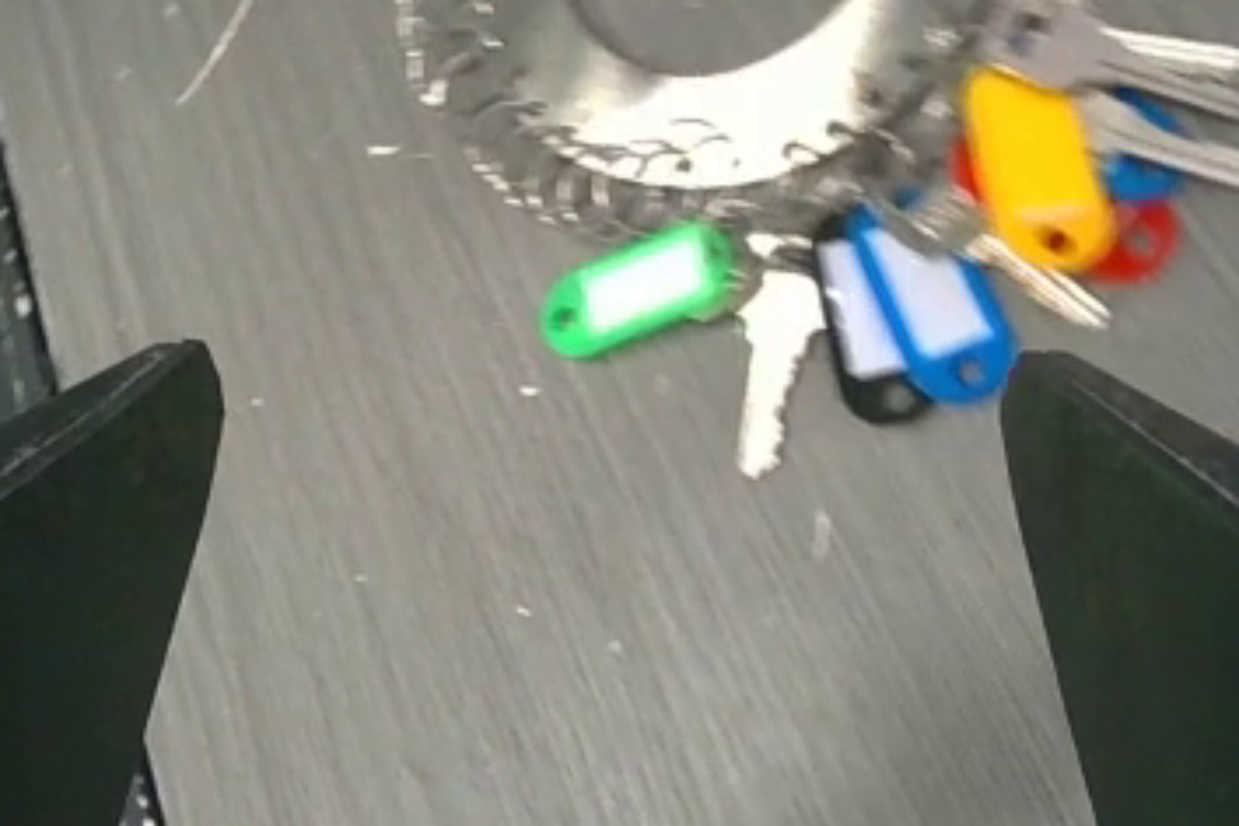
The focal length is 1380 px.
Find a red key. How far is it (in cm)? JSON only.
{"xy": [1146, 250], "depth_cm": 27.4}
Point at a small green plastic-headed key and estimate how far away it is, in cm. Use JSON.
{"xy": [670, 278], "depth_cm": 30.7}
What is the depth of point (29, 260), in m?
0.397
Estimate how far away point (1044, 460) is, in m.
0.137
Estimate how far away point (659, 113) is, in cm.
32.5
